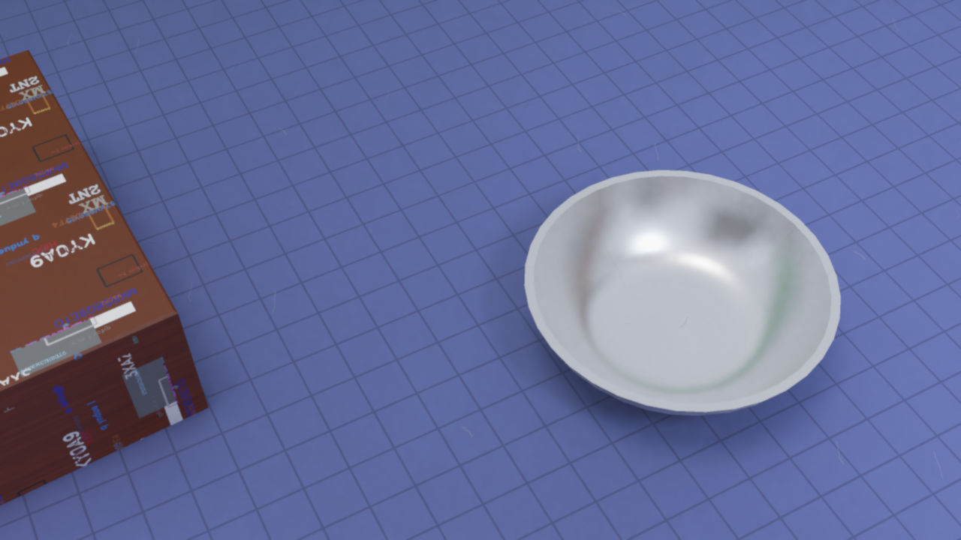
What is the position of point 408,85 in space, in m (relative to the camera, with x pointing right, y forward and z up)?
(-0.031, 0.505, 0.079)

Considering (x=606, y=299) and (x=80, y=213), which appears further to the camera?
(x=606, y=299)

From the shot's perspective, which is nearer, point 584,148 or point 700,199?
point 700,199

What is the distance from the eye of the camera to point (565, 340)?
0.397m

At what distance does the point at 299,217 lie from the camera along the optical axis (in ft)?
1.493

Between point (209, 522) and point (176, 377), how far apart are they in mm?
47

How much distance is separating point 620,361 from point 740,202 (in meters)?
0.074

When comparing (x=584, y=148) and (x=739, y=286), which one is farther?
(x=584, y=148)

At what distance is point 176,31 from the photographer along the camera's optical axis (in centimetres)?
52.9

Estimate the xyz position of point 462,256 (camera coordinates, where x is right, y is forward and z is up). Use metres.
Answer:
(-0.007, 0.441, 0.005)

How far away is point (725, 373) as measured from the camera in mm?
402

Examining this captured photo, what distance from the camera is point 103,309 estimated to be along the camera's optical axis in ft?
1.176

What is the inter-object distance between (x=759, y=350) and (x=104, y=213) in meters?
0.224

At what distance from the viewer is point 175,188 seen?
465 mm

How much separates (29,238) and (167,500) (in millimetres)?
95

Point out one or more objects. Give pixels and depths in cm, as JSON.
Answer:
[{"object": "bowl", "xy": [682, 292], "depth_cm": 42.5}]

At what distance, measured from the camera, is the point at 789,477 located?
1.246ft

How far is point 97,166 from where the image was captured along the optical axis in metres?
0.474
